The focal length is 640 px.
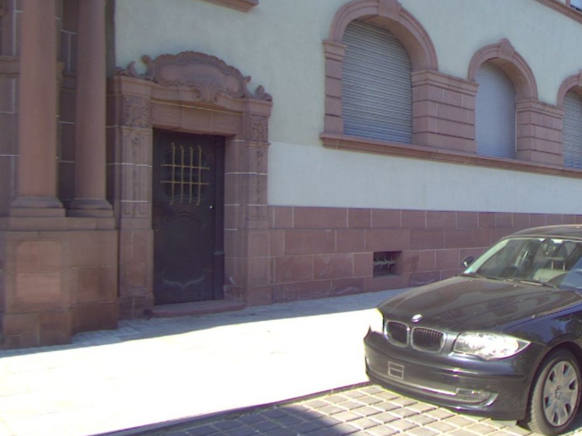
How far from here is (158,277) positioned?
29.4 feet

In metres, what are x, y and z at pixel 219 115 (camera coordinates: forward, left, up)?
(9.21, 0.98, 1.41)

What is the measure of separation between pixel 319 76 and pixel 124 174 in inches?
149

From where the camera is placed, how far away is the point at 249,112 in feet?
30.8

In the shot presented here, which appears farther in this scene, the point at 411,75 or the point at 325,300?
the point at 411,75

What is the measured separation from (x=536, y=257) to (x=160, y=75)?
520 centimetres

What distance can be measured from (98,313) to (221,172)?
2.89 metres

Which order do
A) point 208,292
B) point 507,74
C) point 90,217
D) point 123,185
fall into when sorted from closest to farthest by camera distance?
point 90,217 → point 123,185 → point 208,292 → point 507,74

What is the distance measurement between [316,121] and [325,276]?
244 centimetres

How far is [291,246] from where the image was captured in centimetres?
993

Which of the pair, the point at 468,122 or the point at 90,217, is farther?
the point at 468,122

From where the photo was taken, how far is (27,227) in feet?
22.2

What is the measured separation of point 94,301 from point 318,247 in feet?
12.8

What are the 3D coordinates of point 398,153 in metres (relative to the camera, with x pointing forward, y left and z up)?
(11.61, -2.01, 1.14)

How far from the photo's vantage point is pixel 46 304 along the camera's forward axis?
6830 millimetres

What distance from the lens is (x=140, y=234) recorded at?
8279 mm

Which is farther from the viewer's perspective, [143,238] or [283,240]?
[283,240]

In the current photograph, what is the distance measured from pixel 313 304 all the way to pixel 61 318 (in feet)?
12.0

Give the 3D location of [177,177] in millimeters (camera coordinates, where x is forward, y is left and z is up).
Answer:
(11236, 1923, 666)

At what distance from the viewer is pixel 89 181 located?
25.0ft

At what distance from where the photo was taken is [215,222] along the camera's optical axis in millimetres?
9548

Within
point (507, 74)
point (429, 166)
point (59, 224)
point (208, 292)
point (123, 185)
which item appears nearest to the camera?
point (59, 224)

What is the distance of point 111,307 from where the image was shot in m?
7.58
